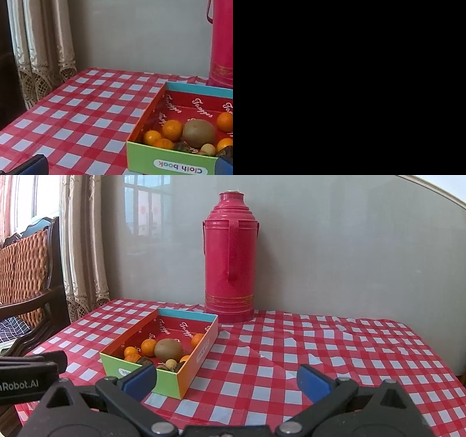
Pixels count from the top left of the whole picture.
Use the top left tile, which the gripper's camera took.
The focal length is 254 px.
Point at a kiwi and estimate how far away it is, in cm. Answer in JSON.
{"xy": [199, 132], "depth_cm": 40.9}
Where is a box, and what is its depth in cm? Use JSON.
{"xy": [178, 169], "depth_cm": 34.3}
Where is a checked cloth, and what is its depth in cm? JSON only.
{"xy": [82, 119], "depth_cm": 52.6}
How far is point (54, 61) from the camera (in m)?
0.812
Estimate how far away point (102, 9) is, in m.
0.782
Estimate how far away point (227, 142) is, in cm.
38.7
